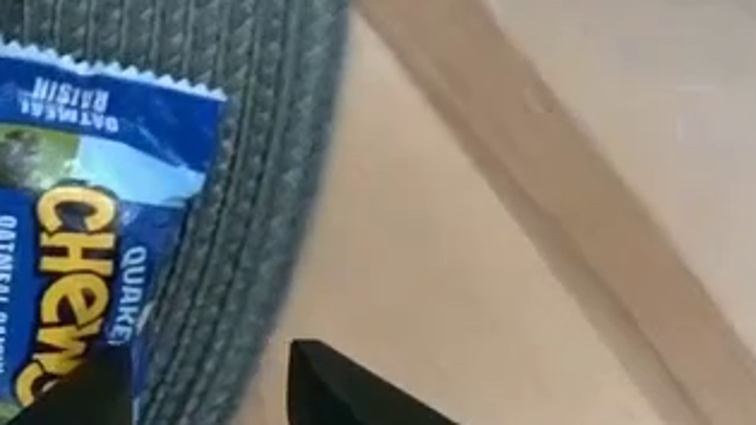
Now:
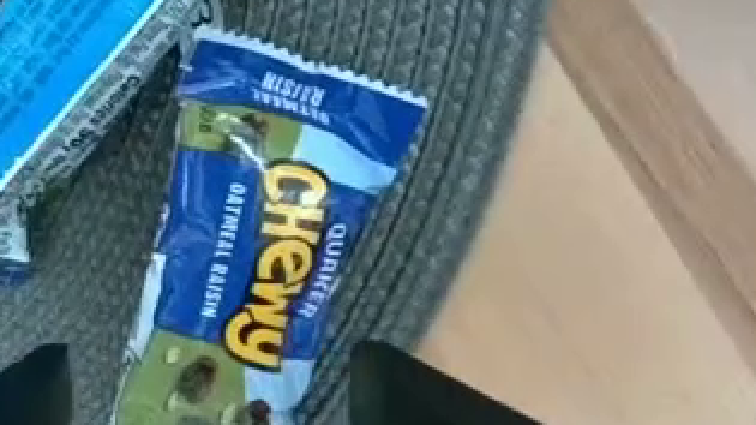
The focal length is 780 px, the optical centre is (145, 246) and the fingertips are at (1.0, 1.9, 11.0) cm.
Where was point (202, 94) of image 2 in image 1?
out of view
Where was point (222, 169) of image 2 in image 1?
out of view
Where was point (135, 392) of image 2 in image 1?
out of view
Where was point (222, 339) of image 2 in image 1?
[13, 396]
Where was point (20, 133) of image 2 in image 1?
out of view
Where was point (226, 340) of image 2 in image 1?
[18, 396]
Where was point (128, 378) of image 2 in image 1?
out of view
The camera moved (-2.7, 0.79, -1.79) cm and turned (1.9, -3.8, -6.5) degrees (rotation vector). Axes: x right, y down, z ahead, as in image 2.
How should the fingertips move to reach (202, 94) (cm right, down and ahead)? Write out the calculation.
Same point in image 1: out of view, so can't triangulate
Depth by eye: about 13.1 cm
Right of the camera = (x - centre x) * depth / focal length = (202 - 145) * 13.1 / 780 = 1.0 cm
Down from the camera = (y - centre y) * depth / focal length = (94 - 246) * 13.1 / 780 = -2.6 cm
From the fingertips = (right, down, depth) - fingertips = (1.0, -2.6, 13.1) - (1.0, 1.9, 11.0) = (0.0, -4.5, 2.1) cm
Would closing now pinch that exact spot? no
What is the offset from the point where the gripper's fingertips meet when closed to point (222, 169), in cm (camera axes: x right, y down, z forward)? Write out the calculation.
Same point in image 1: out of view, so can't triangulate
Depth by eye: about 12.9 cm
Right of the camera = (x - centre x) * depth / focal length = (222 - 145) * 12.9 / 780 = 1.3 cm
Down from the camera = (y - centre y) * depth / focal length = (169 - 246) * 12.9 / 780 = -1.3 cm
From the fingertips = (right, down, depth) - fingertips = (1.3, -1.3, 12.9) - (1.0, 1.9, 11.0) = (0.3, -3.2, 1.9) cm
Would closing now pinch that exact spot? no
